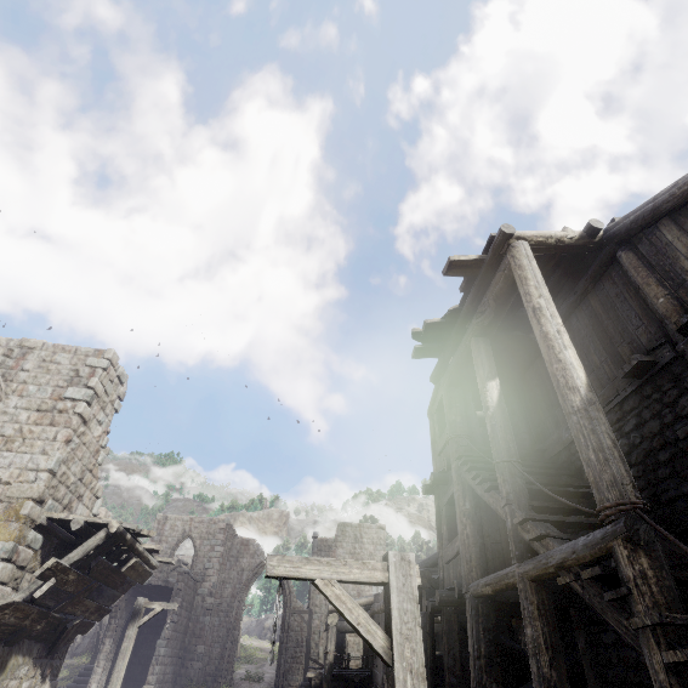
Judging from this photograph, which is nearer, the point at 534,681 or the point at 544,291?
the point at 534,681

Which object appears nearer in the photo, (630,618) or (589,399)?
(630,618)

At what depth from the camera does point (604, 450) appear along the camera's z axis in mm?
4602

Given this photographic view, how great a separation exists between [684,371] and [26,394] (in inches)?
607

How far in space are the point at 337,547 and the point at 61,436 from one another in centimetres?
2659

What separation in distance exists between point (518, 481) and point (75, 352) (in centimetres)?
1307

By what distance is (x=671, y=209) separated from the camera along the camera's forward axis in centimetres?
657

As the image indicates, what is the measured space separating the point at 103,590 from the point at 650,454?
47.6ft

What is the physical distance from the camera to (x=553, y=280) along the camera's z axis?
889 cm

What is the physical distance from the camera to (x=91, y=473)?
481 inches

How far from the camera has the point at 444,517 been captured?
10125 mm

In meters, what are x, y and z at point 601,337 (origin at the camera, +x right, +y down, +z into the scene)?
(5.23, -0.11, 7.99)

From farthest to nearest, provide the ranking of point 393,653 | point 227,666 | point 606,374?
point 227,666 → point 606,374 → point 393,653

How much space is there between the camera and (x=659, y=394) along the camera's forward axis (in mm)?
6480

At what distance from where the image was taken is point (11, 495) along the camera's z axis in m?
9.42

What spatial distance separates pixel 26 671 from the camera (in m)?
10.1

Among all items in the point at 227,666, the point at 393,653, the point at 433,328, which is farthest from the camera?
the point at 227,666

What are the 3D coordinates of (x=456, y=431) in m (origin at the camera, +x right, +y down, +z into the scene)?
(2.84, 2.21, 9.81)

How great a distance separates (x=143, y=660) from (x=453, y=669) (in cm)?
2728

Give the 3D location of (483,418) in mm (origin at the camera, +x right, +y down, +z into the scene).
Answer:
(4559, 2436, 12764)

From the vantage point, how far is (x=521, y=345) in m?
10.00

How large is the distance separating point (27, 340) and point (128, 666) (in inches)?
992

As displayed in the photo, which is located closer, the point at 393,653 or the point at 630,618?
the point at 393,653
